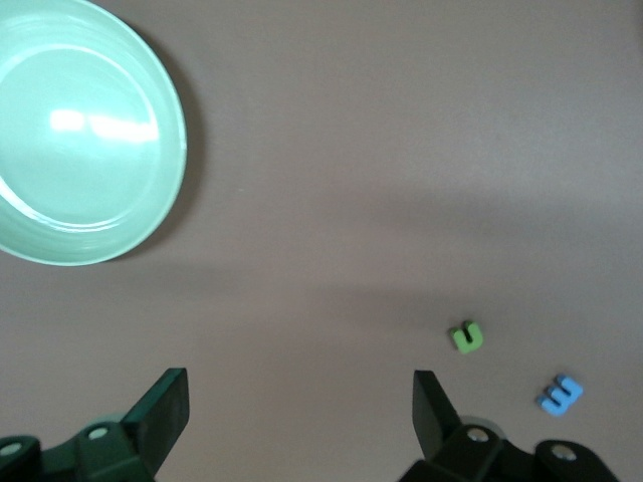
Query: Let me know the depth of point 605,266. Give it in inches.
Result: roughly 13.7 inches
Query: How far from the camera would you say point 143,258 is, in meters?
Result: roughly 0.334 meters
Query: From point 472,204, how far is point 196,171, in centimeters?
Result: roughly 23.4 centimeters
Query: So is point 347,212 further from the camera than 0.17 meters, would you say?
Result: yep
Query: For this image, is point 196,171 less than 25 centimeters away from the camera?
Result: nope
